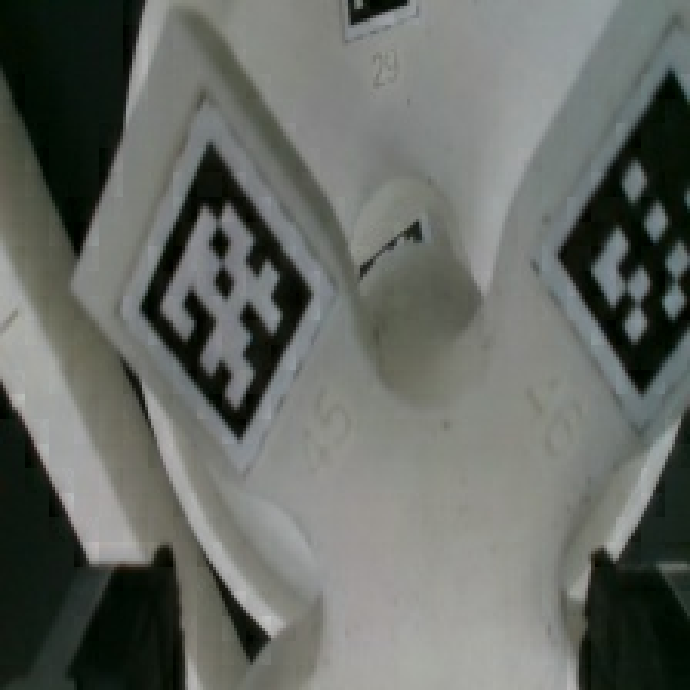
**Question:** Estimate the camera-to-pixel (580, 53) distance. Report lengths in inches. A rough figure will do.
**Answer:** Somewhere near 7 inches.

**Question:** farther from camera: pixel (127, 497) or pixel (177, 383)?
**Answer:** I think pixel (127, 497).

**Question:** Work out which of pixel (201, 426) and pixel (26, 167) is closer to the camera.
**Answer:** Pixel (201, 426) is in front.

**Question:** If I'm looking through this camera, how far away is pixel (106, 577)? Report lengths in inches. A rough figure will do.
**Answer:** Around 3 inches.

